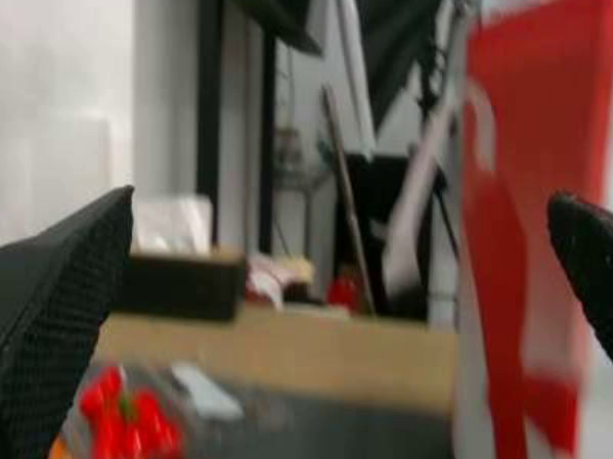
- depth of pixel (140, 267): 77.9 cm
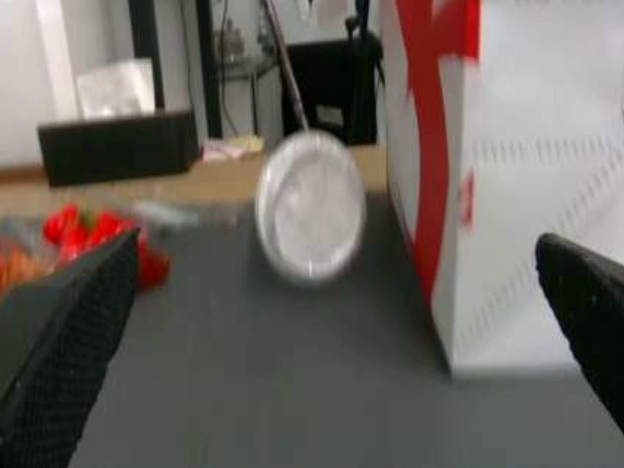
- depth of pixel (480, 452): 22.8 cm
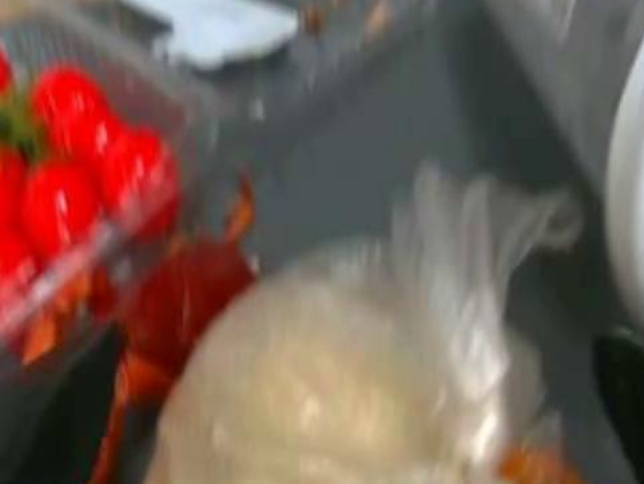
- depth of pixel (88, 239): 21.8 cm
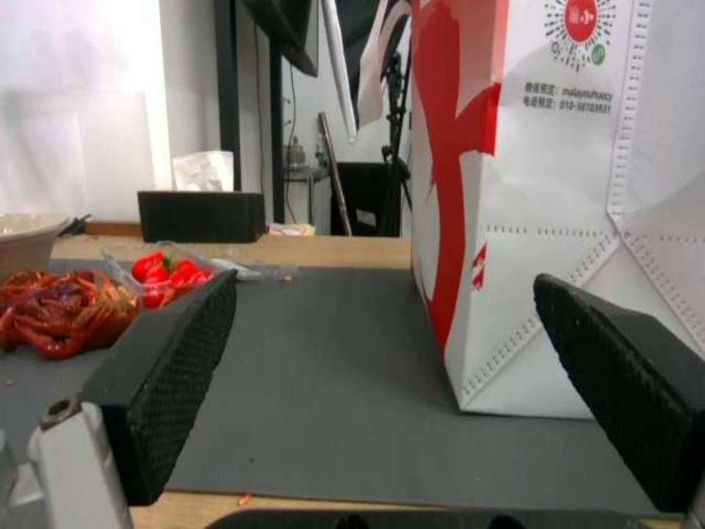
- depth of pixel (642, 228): 22.6 cm
